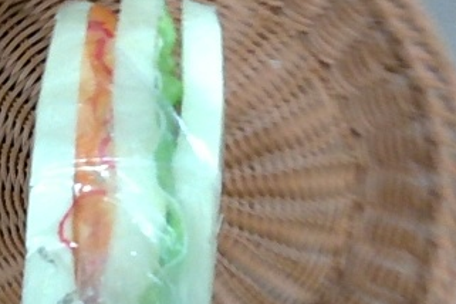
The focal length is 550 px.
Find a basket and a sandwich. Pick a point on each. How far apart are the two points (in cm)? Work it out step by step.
Basket: at (340, 166), depth ≈ 26.4 cm
Sandwich: at (121, 222), depth ≈ 11.1 cm
Offset in the image plane ≈ 9.1 cm
Depth offset = 26.4 - 11.1 = 15.3 cm
Distance = sqrt(offset in the image plane^2 + depth offset^2) = sqrt(9.1^2 + 15.3^2) = 17.8 cm
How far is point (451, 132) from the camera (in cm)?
21.8
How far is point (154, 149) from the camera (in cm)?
11.8
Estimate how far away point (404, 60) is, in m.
0.218
